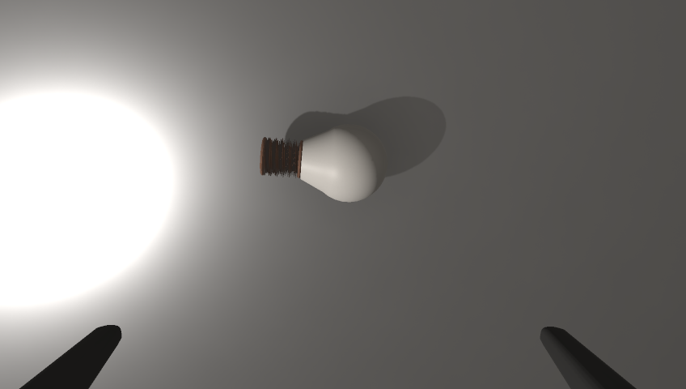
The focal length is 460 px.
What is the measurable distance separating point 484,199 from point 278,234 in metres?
0.157

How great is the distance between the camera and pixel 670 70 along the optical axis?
32.3 centimetres

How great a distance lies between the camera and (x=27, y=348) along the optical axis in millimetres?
369

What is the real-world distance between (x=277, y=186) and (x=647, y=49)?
10.75 inches

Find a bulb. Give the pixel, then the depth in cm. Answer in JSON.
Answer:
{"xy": [331, 161], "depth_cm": 28.4}

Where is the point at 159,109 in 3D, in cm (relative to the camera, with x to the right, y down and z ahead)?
(-12.5, -5.8, 31.6)

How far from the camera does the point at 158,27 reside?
0.299m

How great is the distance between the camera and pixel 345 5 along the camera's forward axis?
0.300 m

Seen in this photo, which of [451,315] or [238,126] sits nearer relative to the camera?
[238,126]

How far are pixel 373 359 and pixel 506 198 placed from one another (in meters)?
0.171

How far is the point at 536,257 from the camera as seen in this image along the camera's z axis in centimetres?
36.4

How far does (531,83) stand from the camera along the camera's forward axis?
0.322m

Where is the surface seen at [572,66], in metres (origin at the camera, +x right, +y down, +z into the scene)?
(0.158, -0.088, 0.319)

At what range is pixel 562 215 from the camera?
35.4 centimetres

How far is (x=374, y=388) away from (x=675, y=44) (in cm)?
34.4

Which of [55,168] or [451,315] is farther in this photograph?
[451,315]

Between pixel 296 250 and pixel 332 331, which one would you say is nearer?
pixel 296 250

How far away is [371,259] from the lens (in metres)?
0.358
